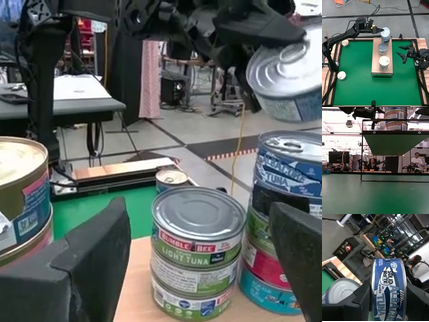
Question: What left-right and up-down translation of the end effector aligns it with the held can seen at (307,66), leaving depth alone? Report lengths in inches. Format: JSON Use signs: + is right and down.
Answer: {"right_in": 3.6, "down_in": -1.8}

Question: How much more must the gripper move forward for its fingers to be level with the held can seen at (307,66)? Report lengths in inches. Format: JSON
Answer: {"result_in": 5.5}

